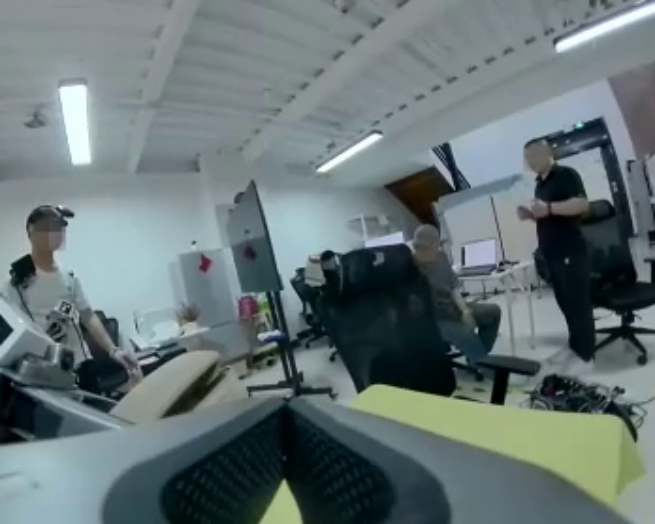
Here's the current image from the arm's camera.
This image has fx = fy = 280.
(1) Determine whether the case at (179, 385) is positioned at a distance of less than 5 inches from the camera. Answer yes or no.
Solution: No.
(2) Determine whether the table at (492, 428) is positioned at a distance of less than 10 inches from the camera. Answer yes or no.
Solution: No.
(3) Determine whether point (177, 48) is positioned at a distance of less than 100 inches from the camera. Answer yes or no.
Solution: Yes.
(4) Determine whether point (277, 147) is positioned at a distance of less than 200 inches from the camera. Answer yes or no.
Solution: Yes.
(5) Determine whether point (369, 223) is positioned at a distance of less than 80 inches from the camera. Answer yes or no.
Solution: No.
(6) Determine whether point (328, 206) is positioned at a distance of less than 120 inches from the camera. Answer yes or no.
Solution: No.
